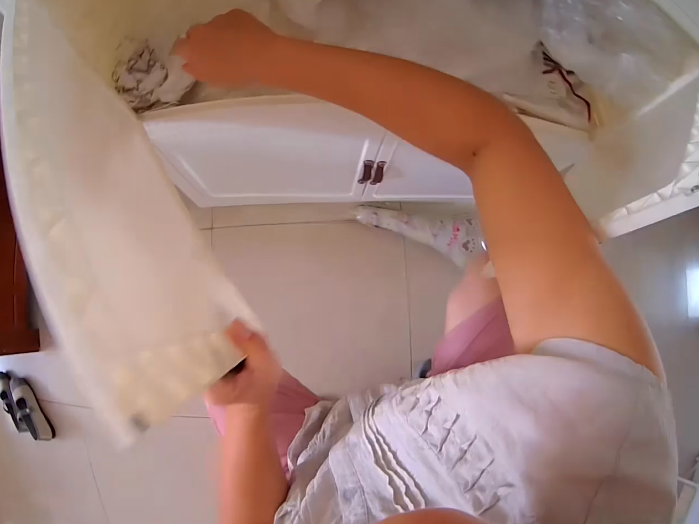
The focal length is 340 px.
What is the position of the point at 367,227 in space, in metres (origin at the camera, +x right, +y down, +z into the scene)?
(0.046, -0.090, 0.872)

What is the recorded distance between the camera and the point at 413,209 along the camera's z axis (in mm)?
873

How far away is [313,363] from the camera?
0.834m

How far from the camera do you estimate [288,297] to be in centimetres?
85.5

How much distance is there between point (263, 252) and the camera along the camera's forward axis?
85.3 cm

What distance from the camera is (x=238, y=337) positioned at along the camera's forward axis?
0.231 meters

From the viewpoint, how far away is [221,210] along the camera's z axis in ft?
2.785

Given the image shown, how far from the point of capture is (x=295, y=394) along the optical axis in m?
0.541

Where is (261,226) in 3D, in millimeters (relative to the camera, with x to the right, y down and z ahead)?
(-226, -94, 858)

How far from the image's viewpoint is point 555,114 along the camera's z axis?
49.0 cm

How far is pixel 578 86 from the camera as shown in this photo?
472 mm
